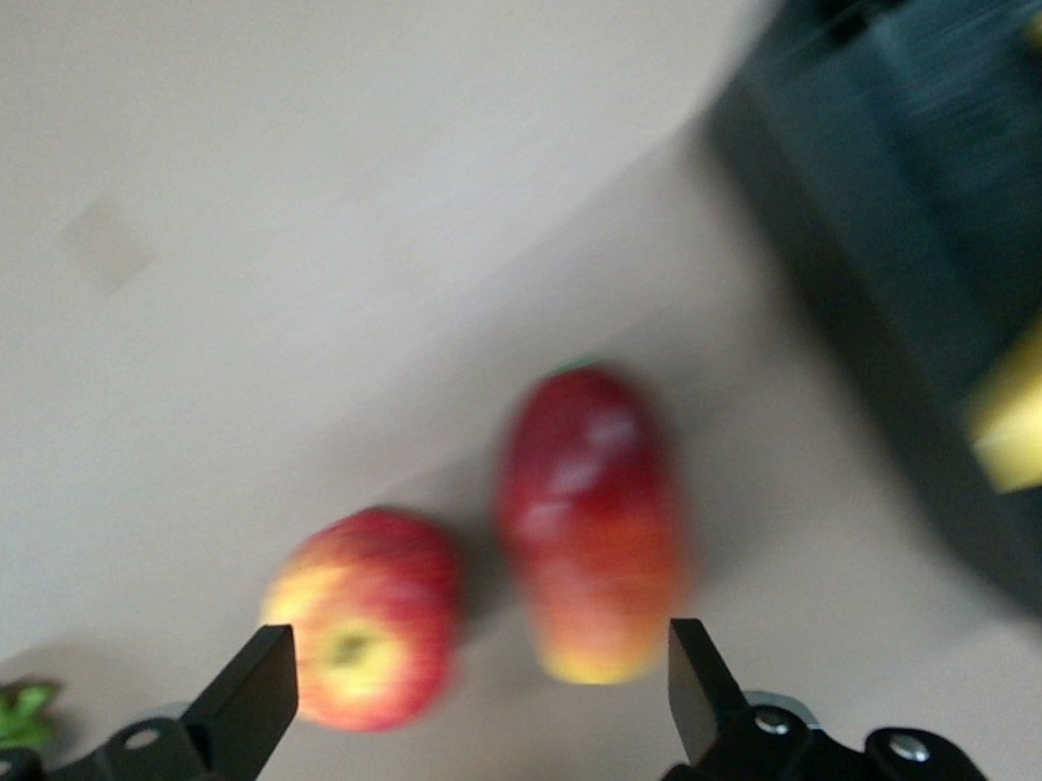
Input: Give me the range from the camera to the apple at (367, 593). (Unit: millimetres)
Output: 218 mm
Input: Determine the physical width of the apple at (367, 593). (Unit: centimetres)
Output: 7.0 cm
